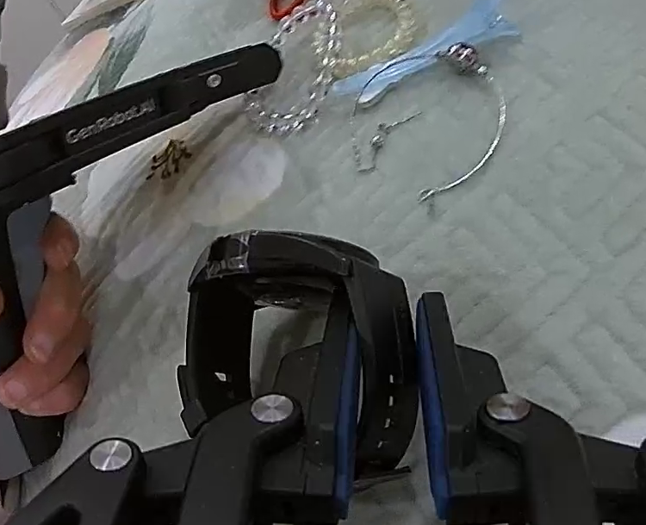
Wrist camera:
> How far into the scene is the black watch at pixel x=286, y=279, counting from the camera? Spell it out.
thirteen centimetres
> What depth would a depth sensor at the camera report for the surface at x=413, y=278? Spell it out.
fifteen centimetres
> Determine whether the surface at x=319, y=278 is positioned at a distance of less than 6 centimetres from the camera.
nope
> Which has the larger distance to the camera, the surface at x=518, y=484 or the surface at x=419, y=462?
the surface at x=419, y=462
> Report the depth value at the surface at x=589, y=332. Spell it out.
twelve centimetres
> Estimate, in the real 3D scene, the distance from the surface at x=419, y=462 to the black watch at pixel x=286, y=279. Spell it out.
six centimetres
